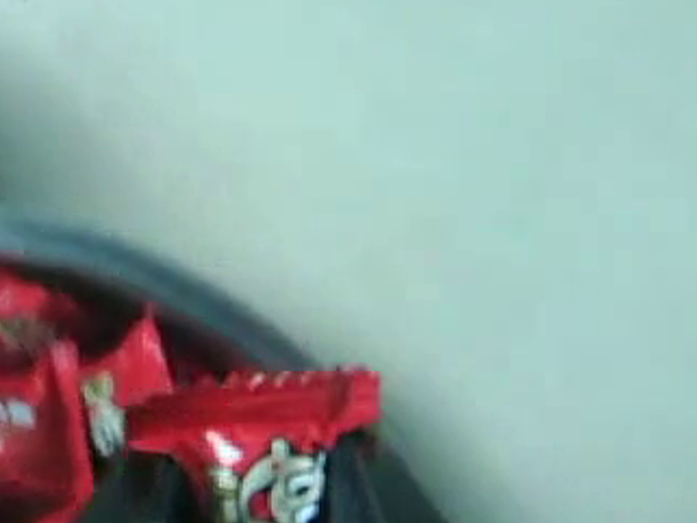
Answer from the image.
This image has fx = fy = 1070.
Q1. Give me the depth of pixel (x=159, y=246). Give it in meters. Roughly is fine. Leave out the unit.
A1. 0.23

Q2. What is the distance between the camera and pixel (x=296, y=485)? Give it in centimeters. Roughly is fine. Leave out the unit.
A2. 11

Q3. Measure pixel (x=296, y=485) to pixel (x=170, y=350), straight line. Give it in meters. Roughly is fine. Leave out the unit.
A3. 0.10

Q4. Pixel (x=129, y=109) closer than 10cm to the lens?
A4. no

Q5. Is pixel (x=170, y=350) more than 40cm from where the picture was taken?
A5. no

